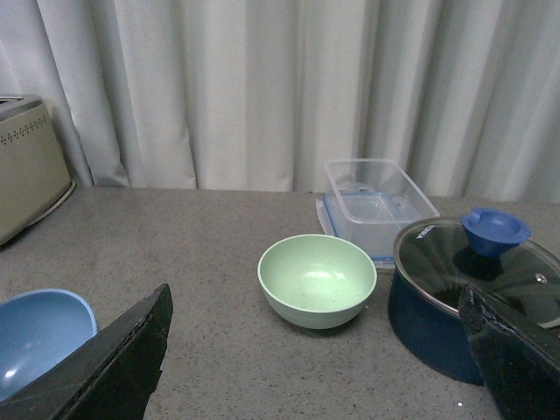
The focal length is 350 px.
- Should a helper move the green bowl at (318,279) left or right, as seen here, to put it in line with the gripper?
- left
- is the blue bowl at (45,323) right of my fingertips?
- no
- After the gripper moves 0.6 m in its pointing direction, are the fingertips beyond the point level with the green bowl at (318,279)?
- yes
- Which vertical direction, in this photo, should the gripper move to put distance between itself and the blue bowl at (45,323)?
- up
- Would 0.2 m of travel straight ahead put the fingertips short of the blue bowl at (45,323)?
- no
